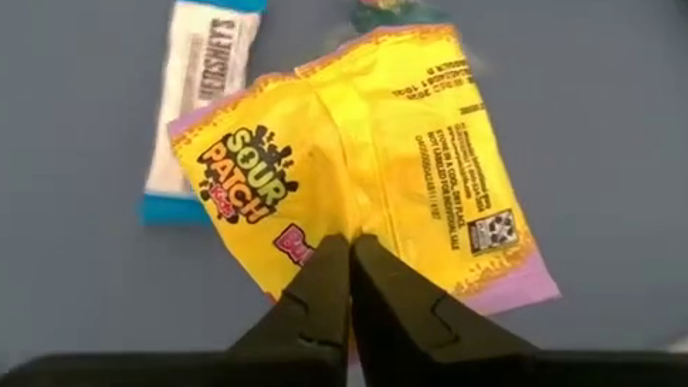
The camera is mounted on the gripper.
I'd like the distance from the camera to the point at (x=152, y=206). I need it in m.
0.155
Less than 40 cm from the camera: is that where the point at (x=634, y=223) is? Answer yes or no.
yes
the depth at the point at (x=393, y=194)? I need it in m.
0.111
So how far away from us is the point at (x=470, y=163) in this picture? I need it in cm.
11.7
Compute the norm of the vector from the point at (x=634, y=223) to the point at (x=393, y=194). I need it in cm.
14.5
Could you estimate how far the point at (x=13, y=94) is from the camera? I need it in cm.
15.6
